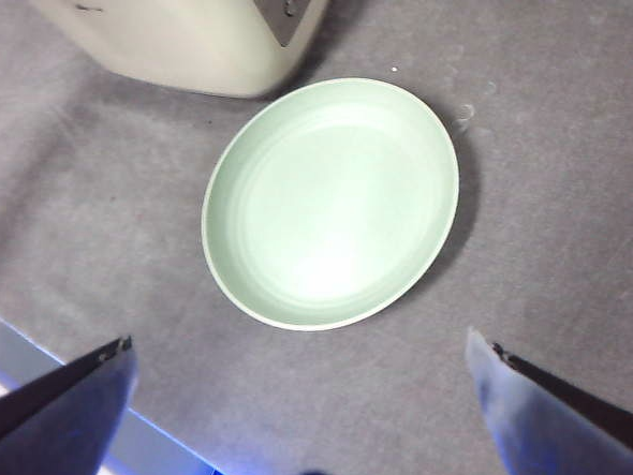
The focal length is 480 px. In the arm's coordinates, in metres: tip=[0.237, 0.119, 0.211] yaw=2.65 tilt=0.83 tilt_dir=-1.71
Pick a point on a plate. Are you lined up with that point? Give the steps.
Plate: at (330, 205)
Where the gripper would land if it went straight down: (413, 412)
Gap right in the image: about -0.048 m
Gap up in the image: about 0.149 m
Image right, in the arm's axes = (cos(yaw), sin(yaw)) = (cos(2.65), sin(2.65)) = (-0.882, 0.472)
Image up, in the arm's axes = (-sin(yaw), cos(yaw)) = (-0.472, -0.882)
Move = gap right * image right + gap up * image up = -0.048 * (-0.882, 0.472) + 0.149 * (-0.472, -0.882) = (-0.028, -0.154) m
Goal = tip + move = (0.237, 0.119) + (-0.028, -0.154) = (0.209, -0.035) m
Distance to move = sqrt((-0.028)^2 + (-0.154)^2) = 0.157 m
Lined up (within 0.02 m)? 0.157 >= 0.02, so no
